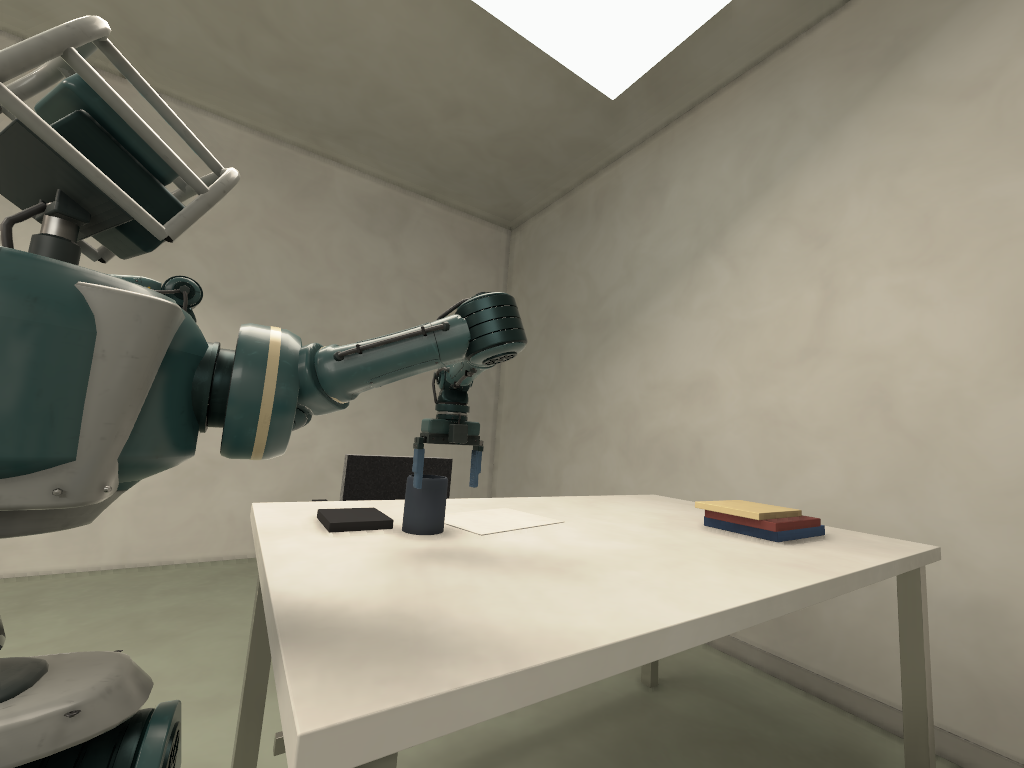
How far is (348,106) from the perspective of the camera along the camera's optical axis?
9.500 ft

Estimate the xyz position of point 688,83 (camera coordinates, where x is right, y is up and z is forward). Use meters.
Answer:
(1.065, 1.813, 2.521)

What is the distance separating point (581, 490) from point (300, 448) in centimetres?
216.8

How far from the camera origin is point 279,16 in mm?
2287

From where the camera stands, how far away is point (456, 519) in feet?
3.40

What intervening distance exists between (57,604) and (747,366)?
146.08 inches

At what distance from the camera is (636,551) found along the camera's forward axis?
0.86 m

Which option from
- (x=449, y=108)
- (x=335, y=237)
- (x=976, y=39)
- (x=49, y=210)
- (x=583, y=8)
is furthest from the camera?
(x=335, y=237)

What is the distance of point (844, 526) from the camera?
69.32 inches

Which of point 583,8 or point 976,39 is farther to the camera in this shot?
point 583,8

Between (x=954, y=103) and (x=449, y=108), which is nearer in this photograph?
(x=954, y=103)

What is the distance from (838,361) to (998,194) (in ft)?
2.45

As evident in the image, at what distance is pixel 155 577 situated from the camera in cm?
252.6

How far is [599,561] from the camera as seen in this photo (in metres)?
0.77

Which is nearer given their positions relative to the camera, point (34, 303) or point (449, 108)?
point (34, 303)

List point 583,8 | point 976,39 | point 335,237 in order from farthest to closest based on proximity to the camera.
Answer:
1. point 335,237
2. point 583,8
3. point 976,39

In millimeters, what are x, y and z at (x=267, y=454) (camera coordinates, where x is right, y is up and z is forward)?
(-312, -90, 534)

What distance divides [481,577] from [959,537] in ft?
6.10

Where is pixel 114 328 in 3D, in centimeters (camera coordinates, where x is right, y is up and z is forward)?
(-37.8, 5.3, 39.8)

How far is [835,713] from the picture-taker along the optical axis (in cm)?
165.4

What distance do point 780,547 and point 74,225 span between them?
1365mm

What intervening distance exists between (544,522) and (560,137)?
293.0 centimetres

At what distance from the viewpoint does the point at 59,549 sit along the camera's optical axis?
2482 millimetres
